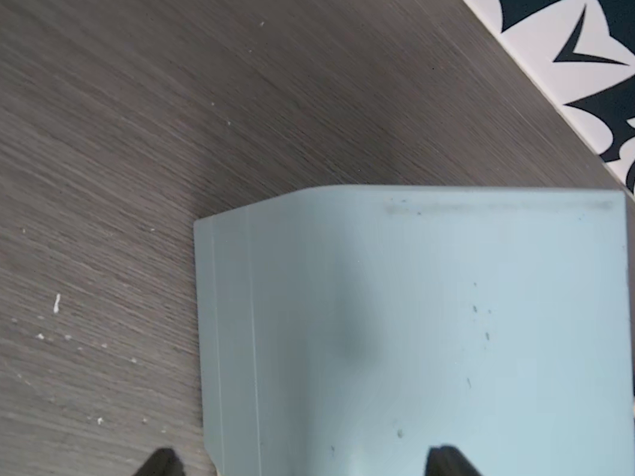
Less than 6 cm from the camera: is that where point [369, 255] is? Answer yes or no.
No.
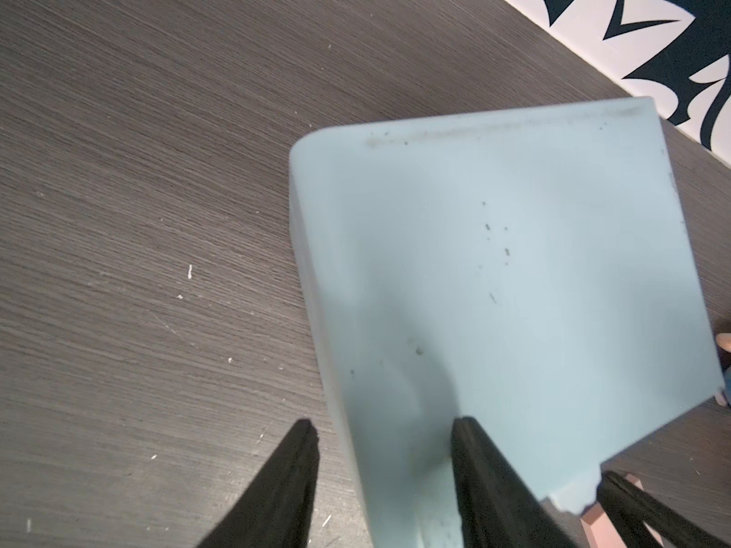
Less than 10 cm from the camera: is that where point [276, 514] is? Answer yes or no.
Yes.
